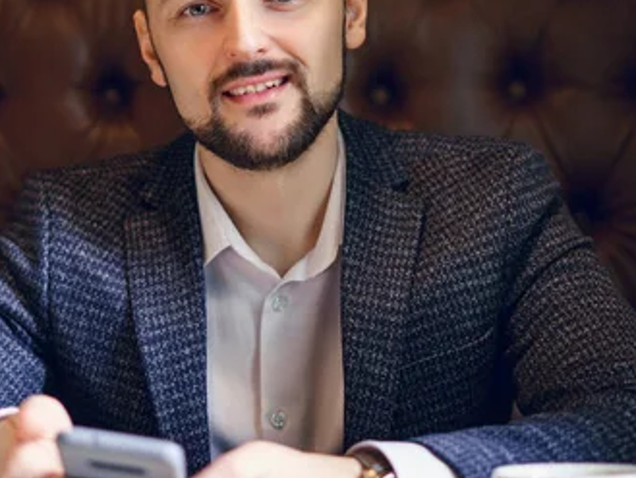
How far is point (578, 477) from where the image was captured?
73cm

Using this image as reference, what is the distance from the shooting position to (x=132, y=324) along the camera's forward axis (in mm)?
1143

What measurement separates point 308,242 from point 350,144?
0.10 metres

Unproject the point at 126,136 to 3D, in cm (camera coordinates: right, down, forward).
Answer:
(-20, -11, 142)

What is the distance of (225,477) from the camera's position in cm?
79

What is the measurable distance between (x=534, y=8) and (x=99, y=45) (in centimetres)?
45

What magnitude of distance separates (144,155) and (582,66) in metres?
0.46

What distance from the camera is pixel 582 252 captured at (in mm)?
1152

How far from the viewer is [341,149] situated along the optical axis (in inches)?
49.0

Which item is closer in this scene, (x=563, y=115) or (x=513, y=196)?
(x=513, y=196)

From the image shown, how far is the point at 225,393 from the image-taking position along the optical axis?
1.19 metres

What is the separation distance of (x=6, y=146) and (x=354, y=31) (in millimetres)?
390

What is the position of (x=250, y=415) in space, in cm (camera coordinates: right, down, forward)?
(-6, 15, 119)

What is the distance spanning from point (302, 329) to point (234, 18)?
0.91ft

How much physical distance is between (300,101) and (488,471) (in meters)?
0.39

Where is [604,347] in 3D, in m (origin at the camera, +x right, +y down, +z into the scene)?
(0.22, 0.08, 1.05)

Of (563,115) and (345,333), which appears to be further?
(563,115)

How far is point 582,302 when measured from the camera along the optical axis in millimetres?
1098

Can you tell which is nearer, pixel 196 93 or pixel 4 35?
pixel 196 93

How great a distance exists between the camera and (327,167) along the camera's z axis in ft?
3.99

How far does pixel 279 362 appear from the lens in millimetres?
1189
